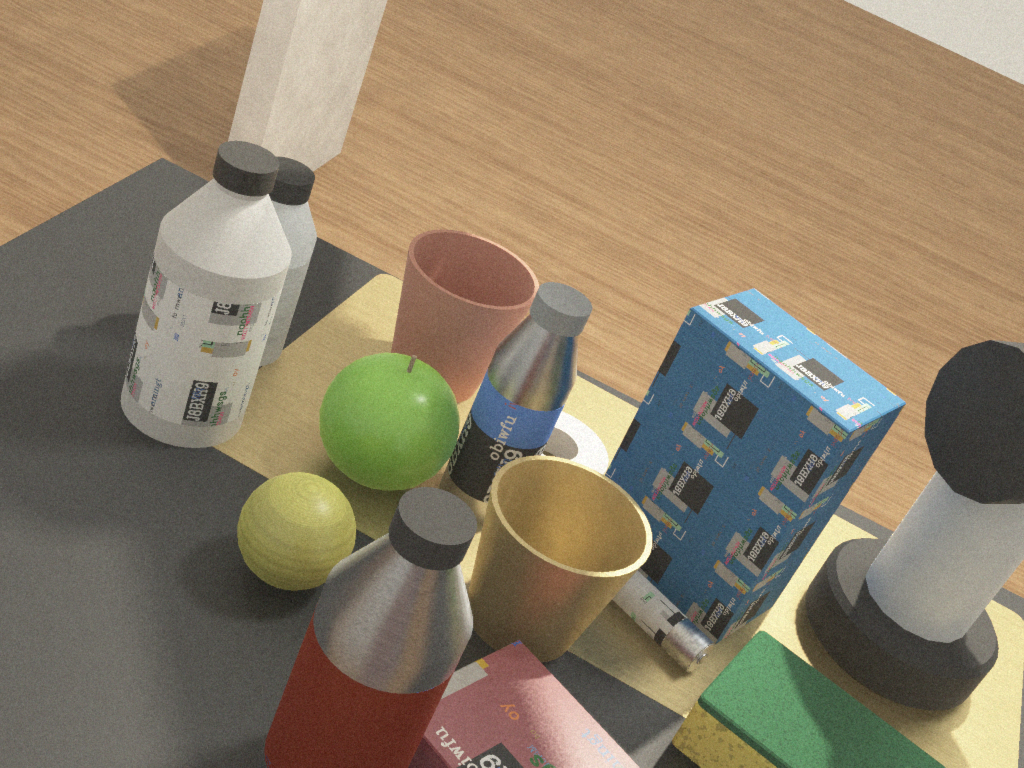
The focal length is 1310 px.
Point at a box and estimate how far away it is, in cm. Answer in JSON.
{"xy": [745, 456], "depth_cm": 67.5}
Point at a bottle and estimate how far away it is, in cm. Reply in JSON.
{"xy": [208, 304], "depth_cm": 64.3}
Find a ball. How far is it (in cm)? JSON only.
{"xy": [296, 530], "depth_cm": 60.5}
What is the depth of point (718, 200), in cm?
290.4
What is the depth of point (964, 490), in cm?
67.0
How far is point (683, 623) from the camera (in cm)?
68.9
